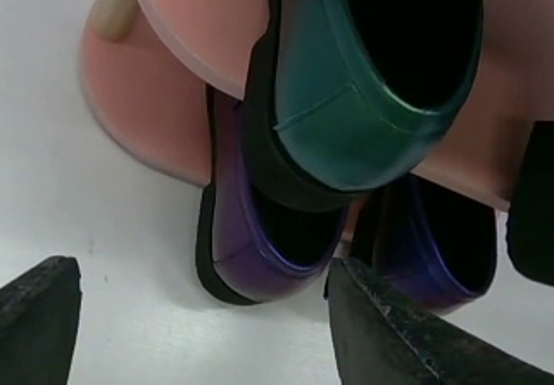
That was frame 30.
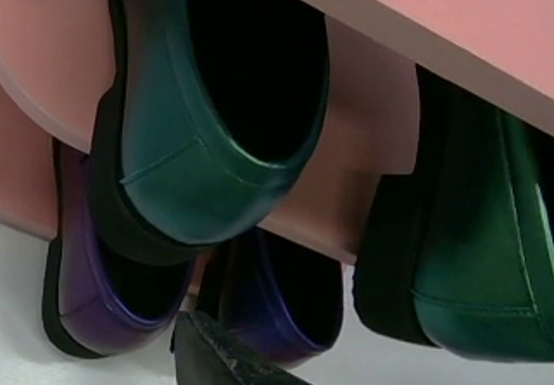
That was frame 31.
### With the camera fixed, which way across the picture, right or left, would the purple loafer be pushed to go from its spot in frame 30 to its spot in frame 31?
left

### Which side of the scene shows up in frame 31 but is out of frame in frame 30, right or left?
right

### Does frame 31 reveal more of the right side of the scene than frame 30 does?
yes

